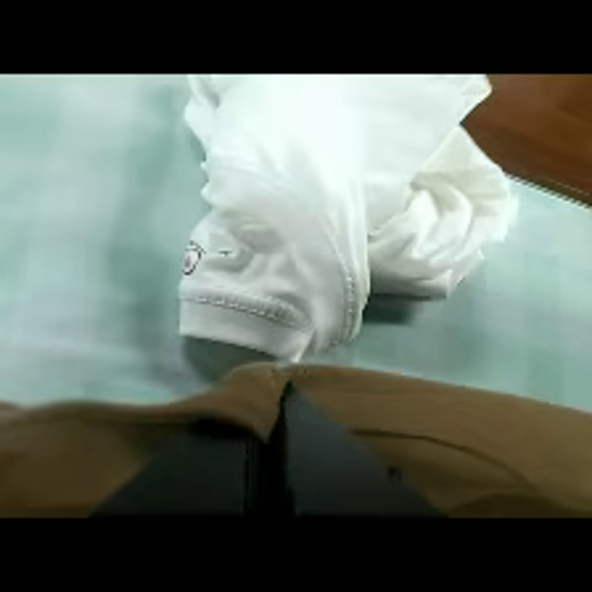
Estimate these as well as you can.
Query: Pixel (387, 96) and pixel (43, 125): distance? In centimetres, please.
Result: About 18.9 centimetres, straight-line.
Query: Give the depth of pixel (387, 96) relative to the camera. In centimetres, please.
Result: I'd say 35.2 centimetres.
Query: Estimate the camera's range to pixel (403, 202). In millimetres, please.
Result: Its depth is about 364 millimetres.
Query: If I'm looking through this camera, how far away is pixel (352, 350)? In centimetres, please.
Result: Roughly 39.8 centimetres from the viewpoint.
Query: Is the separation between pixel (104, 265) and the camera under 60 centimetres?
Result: Yep.
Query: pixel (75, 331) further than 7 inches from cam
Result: Yep.
